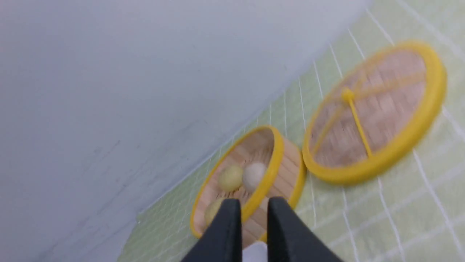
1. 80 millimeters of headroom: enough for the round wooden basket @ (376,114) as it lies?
Yes
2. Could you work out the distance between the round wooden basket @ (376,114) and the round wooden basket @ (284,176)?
158 millimeters
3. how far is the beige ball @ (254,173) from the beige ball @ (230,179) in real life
68 millimeters
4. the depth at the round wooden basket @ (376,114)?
433 millimeters
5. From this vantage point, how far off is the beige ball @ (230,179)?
585 millimeters
